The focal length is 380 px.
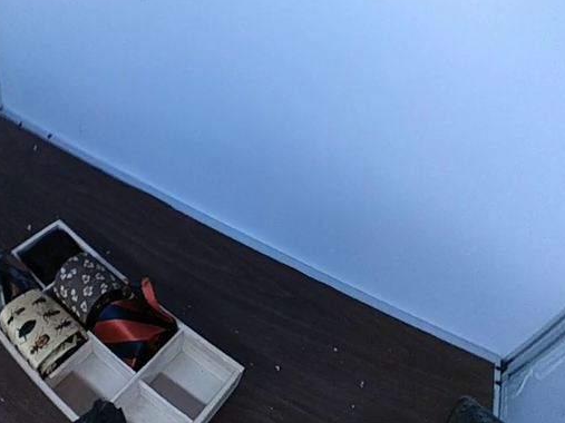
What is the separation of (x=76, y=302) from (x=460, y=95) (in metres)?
0.477

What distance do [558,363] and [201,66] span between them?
0.692m

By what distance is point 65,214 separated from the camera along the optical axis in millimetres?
520

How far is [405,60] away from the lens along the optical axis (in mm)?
386

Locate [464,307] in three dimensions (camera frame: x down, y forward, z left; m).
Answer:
(0.147, 0.526, -0.282)

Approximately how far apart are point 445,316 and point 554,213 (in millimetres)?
240

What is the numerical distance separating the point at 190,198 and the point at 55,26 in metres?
0.400

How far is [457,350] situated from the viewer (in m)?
0.522

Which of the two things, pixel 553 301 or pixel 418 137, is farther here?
pixel 553 301

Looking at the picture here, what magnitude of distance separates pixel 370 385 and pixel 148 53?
0.552 meters

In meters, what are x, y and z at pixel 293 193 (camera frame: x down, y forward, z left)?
(-0.026, 0.532, -0.016)

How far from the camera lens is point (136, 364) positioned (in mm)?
335

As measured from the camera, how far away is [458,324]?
54.6 cm

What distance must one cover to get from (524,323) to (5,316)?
0.697m

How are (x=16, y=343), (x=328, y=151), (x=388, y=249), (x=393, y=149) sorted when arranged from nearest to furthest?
(x=16, y=343) < (x=393, y=149) < (x=328, y=151) < (x=388, y=249)

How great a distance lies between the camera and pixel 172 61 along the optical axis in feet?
1.604

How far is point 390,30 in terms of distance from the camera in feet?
1.227

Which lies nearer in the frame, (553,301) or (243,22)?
(243,22)

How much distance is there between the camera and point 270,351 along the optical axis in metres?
0.451

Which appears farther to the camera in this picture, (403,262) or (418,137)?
(403,262)

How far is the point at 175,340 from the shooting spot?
1.236 ft

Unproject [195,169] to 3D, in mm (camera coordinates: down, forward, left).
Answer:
(-65, 574, 134)

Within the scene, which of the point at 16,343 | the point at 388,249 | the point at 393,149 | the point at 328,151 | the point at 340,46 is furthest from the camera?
the point at 388,249
